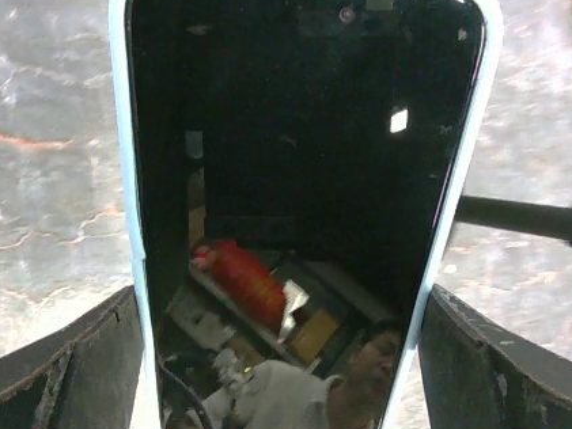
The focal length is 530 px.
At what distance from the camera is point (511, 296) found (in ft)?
1.50

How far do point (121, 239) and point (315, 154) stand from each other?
15.3 cm

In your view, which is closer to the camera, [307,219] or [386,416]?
[307,219]

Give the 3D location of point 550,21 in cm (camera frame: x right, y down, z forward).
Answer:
(21.9, -16.0, 44.0)

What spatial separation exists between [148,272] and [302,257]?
3.8 cm

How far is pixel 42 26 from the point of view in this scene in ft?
0.70

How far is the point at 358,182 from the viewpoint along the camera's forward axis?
11.9 centimetres

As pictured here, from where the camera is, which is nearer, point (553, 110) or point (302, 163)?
point (302, 163)

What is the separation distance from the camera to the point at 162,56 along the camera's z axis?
10.5cm

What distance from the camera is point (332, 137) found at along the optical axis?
11.4 cm

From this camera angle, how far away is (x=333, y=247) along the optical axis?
128mm

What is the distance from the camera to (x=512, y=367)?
3.43 inches

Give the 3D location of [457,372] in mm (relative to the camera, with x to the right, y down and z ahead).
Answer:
(36, 33, 110)

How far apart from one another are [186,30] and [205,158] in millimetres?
27

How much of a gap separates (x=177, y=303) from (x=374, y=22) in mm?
81

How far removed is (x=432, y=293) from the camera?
0.440 feet

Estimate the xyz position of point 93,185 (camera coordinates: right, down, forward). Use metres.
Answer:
(-0.084, -0.013, 0.233)

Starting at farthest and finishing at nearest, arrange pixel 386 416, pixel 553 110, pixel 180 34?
pixel 553 110 → pixel 386 416 → pixel 180 34

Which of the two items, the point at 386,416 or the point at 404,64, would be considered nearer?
the point at 404,64

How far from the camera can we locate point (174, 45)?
104 mm

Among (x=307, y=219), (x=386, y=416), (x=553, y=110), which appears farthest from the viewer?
(x=553, y=110)

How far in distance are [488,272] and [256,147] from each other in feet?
1.20

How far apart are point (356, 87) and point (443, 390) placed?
0.07 metres
